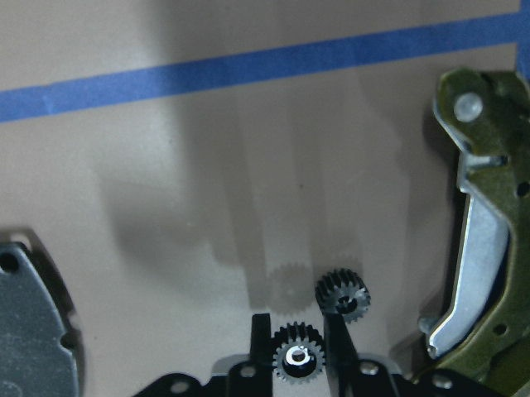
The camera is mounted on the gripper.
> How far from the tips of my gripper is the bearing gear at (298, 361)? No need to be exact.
11 millimeters.
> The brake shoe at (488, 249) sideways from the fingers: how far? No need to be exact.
77 millimeters to the right.
